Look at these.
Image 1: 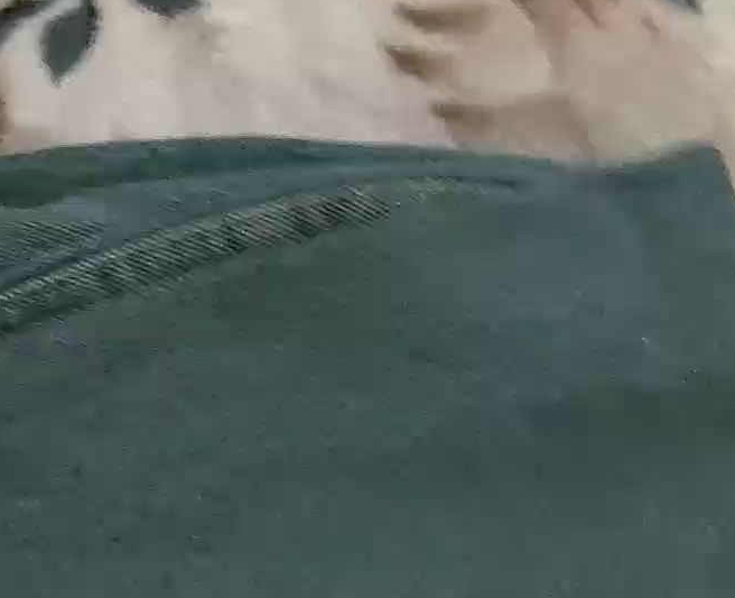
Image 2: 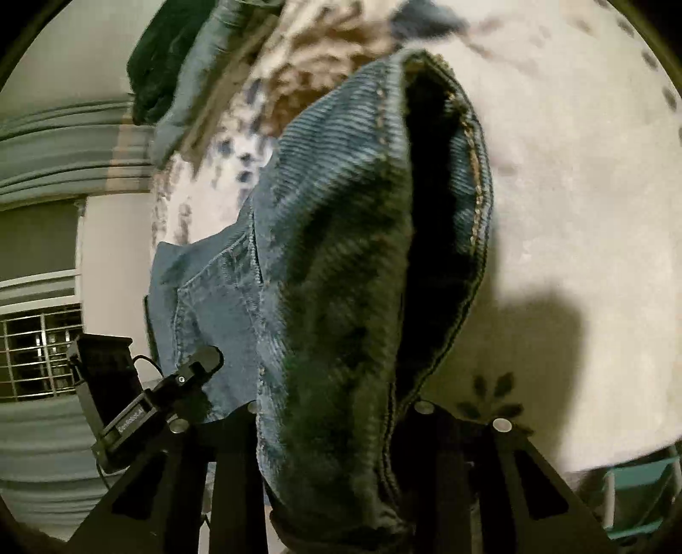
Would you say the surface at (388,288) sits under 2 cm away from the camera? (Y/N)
N
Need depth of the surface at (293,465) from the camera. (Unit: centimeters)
Measured from the camera, the surface at (293,465) is 6.1 cm away.
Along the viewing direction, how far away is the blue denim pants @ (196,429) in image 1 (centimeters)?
The estimated depth of the blue denim pants @ (196,429) in image 1 from the camera is 15.0 cm.
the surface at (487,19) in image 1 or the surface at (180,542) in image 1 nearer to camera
In the comparison between the surface at (487,19) in image 1 and the surface at (180,542) in image 1, the closer to the camera is the surface at (180,542) in image 1.
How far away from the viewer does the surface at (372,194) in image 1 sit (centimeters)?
The z-distance from the camera to the surface at (372,194) in image 1 is 16.8 cm.
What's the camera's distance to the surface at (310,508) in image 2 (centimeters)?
The depth of the surface at (310,508) in image 2 is 5.9 cm.
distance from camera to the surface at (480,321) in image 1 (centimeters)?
Relative to the camera, the surface at (480,321) in image 1 sits at a depth of 16.2 cm.
